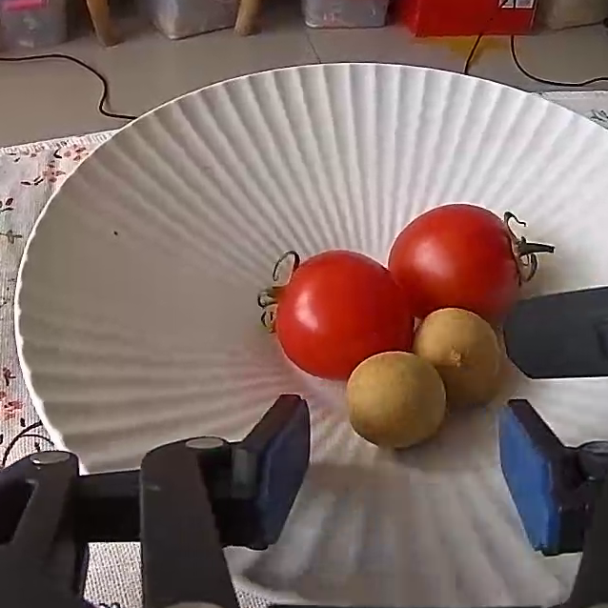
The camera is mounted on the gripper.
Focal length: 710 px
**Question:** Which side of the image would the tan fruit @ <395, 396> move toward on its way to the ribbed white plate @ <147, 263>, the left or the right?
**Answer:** left

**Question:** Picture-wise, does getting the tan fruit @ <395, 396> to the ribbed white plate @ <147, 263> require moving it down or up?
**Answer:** up

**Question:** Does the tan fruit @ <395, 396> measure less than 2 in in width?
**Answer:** yes

